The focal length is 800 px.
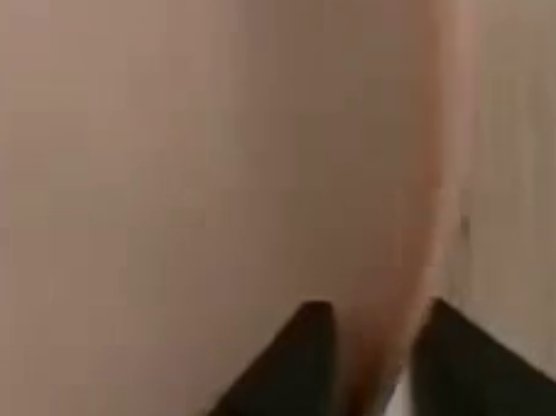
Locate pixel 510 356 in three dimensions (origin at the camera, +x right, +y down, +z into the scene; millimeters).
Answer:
(25, 16, 86)

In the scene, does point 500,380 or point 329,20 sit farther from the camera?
point 329,20

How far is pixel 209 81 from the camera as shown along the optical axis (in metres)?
0.12

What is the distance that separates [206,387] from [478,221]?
0.158 feet

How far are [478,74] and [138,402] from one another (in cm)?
7.2

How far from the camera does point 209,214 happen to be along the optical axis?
0.12 metres

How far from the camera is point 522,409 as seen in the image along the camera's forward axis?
72 millimetres

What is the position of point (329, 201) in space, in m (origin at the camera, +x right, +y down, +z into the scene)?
(0.008, -0.001, 0.115)

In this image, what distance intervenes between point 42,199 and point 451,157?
6.4cm

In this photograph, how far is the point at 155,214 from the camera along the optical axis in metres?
0.12

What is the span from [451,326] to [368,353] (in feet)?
0.07

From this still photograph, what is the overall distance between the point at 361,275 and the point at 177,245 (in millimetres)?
29

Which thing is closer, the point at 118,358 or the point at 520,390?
the point at 520,390

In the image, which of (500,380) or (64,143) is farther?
(64,143)

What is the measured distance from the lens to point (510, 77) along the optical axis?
0.11 m

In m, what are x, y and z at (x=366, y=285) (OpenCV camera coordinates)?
(0.013, 0.011, 0.114)

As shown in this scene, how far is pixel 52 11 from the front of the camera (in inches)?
4.79

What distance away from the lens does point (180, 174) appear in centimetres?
12.0

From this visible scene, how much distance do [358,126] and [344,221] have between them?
0.045ft

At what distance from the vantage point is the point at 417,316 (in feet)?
0.34

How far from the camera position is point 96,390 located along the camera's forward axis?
0.13m
